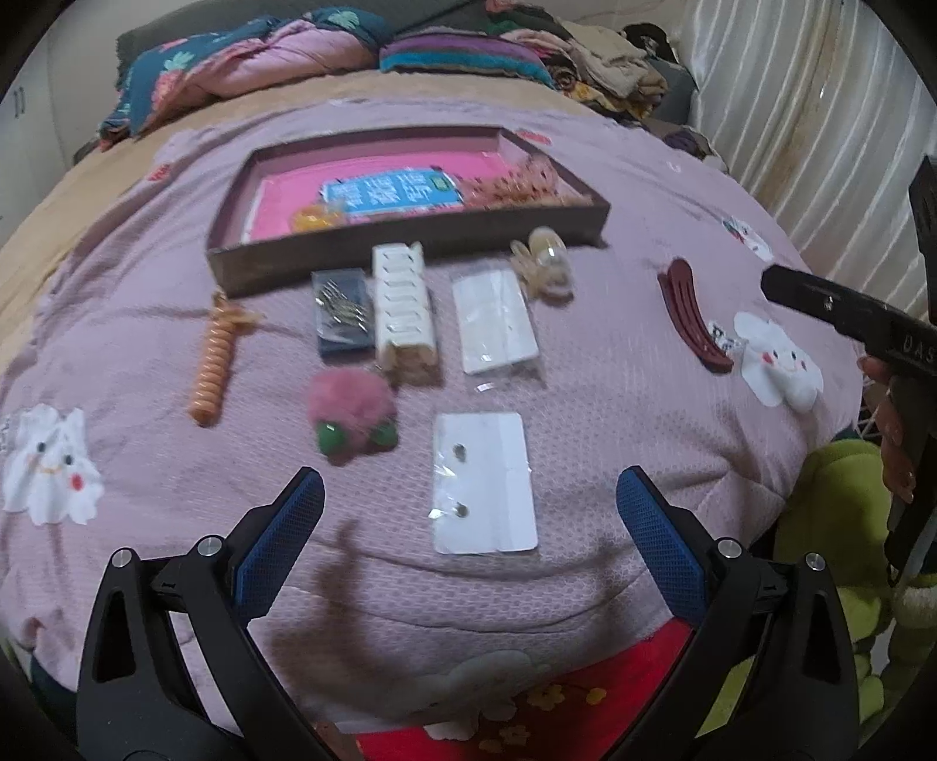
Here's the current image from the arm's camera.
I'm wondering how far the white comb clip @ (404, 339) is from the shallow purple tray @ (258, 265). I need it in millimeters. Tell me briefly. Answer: Close to 119 mm.
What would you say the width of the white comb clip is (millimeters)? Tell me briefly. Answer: Approximately 27 mm.
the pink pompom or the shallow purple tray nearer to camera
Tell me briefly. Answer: I'd say the pink pompom.
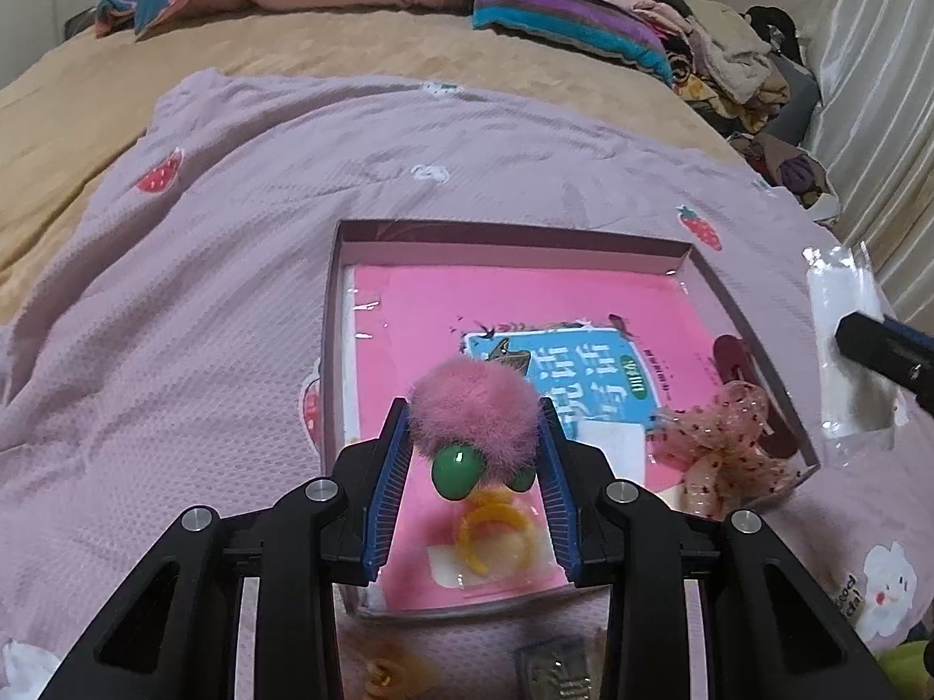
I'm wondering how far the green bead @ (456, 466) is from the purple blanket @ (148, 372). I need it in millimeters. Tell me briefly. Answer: Close to 201 mm.
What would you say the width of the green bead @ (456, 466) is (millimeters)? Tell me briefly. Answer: Approximately 12 mm.
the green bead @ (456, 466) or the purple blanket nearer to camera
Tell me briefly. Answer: I'd say the green bead.
